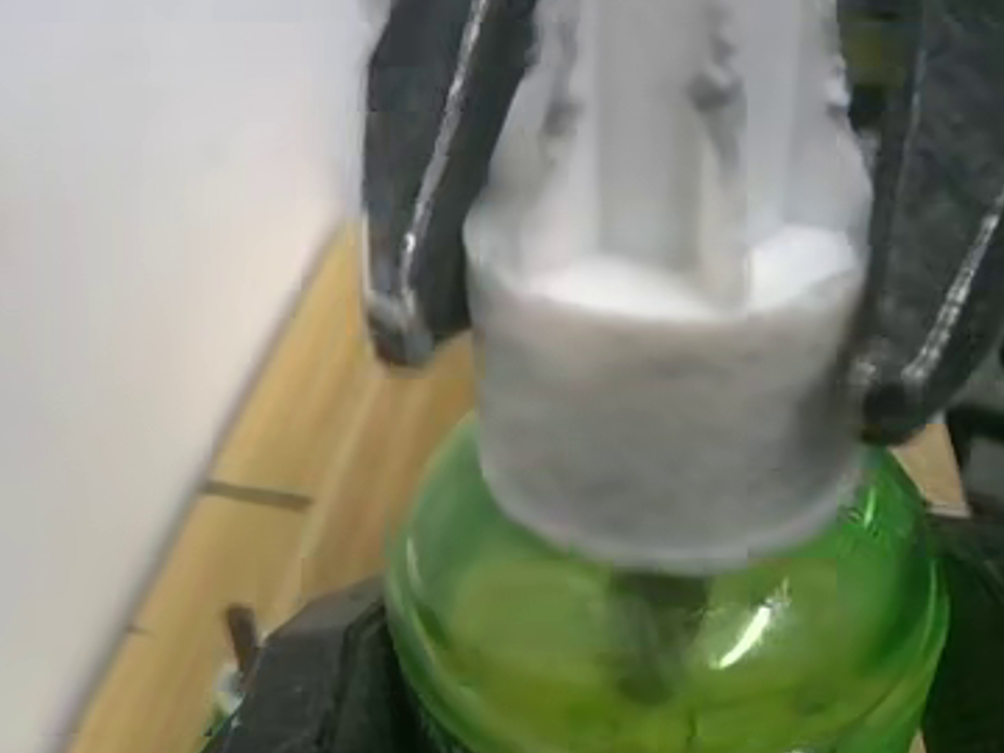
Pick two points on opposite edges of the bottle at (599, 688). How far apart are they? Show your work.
Real size ≈ 3.6 cm
Edge pixels: (403, 674), (921, 713)
Size in the image = √((921 − 403)² + (713 − 674)²) = 519 px
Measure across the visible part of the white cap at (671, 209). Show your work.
Real size ≈ 2.2 cm
Edge pixels: (475, 209), (868, 209)
Size in the image = 868 − 475 = 393 px
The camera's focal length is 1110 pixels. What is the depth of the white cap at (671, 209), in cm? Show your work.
Depth = focal length × real size / size in the image = 1110 × 2.2 / 393 = 6.2 cm
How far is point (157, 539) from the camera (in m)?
0.39
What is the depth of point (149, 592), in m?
0.36
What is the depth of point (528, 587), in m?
0.07
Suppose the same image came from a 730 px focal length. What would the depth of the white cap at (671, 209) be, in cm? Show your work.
Depth = focal length × real size / size in the image = 730 × 2.2 / 393 = 4.1 cm
